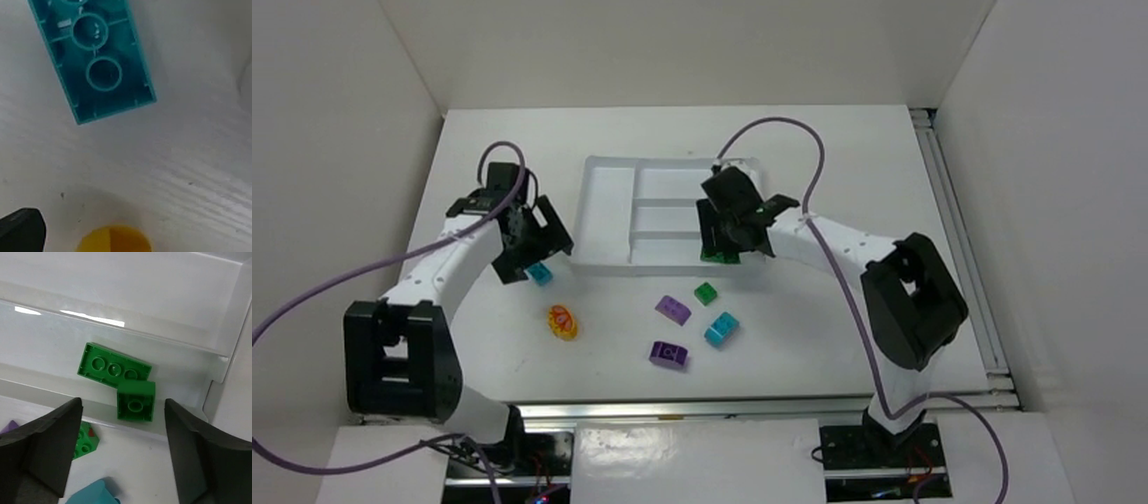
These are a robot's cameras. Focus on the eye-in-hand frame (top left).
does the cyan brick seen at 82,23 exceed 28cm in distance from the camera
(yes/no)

No

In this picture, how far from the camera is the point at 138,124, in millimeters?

213mm

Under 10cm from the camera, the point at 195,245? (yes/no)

No

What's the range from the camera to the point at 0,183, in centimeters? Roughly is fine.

22cm

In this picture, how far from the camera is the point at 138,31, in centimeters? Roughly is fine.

20cm

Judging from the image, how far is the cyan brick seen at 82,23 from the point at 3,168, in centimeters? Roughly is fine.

8cm

